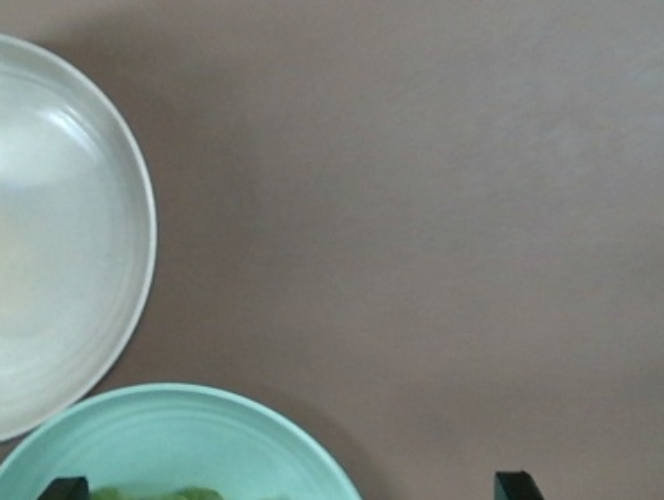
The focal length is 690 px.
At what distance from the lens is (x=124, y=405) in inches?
12.41

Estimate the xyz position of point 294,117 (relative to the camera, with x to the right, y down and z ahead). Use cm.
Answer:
(-1.8, -6.6, 33.9)

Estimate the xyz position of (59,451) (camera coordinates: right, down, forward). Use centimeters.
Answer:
(-12.6, 9.3, 31.9)

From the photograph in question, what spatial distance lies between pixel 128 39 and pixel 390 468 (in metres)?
0.248

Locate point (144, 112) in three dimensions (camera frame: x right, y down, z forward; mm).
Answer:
(-94, -69, 342)

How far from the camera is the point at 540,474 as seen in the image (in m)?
0.327

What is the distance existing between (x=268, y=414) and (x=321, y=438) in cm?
3.8

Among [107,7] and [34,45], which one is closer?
[34,45]

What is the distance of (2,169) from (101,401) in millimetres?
126

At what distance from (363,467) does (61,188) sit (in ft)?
0.656

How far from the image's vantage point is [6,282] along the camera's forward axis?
337 mm

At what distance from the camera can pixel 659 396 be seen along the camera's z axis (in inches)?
12.87

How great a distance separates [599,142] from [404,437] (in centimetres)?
17.2

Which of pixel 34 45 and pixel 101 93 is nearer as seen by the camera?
pixel 34 45

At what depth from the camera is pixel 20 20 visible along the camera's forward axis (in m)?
0.346

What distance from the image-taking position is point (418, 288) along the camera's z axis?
0.333 m

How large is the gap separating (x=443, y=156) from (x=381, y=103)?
0.040 metres

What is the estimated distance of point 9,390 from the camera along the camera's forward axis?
330 mm

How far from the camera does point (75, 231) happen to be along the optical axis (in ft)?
1.102

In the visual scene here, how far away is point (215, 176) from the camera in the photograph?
0.339m
